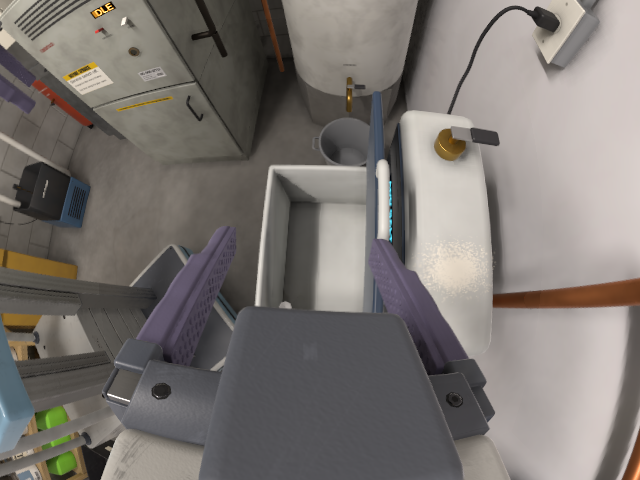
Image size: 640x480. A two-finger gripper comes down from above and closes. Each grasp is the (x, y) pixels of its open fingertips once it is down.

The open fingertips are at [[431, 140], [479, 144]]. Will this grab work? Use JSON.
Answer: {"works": false, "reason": "finger_hits_object"}

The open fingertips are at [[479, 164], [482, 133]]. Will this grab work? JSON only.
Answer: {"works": true}

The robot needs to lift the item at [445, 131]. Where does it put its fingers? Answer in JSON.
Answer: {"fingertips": [[436, 121], [481, 166]]}

